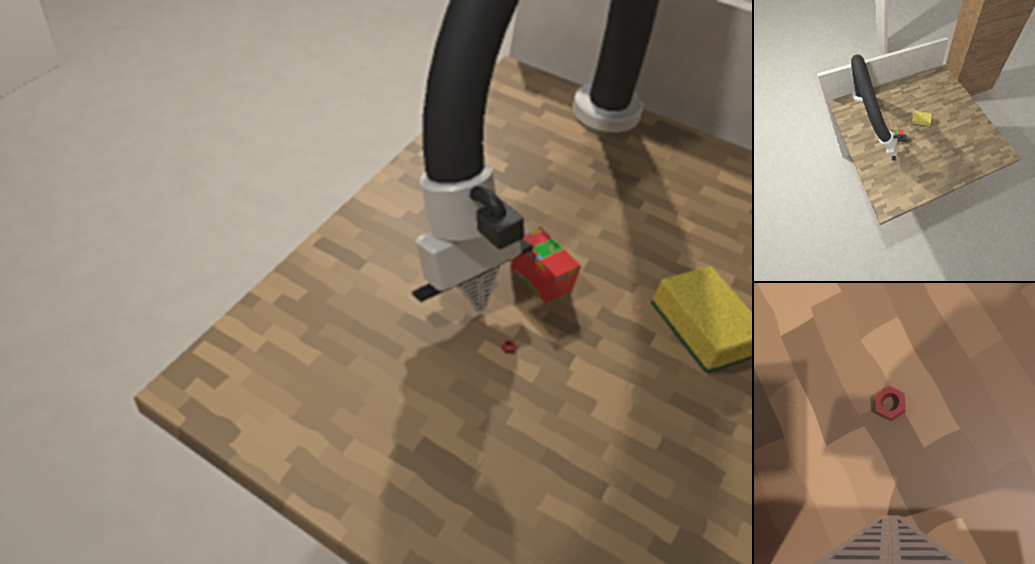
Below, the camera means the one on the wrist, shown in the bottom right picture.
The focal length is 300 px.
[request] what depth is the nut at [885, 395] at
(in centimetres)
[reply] 13.5
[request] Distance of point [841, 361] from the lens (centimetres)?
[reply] 14.5
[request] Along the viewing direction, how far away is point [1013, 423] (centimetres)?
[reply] 13.3
